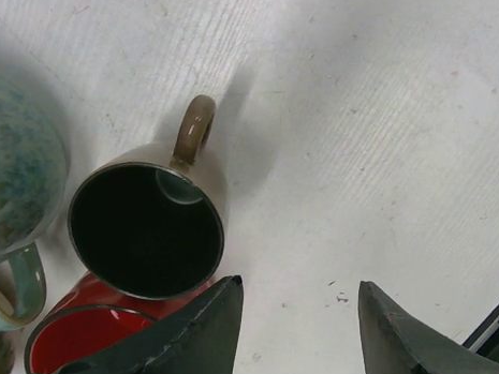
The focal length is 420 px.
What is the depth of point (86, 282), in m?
0.214
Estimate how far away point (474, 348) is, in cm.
33.8
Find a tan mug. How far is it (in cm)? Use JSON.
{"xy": [146, 217], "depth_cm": 24.2}
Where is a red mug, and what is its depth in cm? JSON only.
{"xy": [96, 315], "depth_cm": 19.6}
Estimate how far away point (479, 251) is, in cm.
29.4
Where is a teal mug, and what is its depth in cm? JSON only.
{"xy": [19, 165], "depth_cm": 19.3}
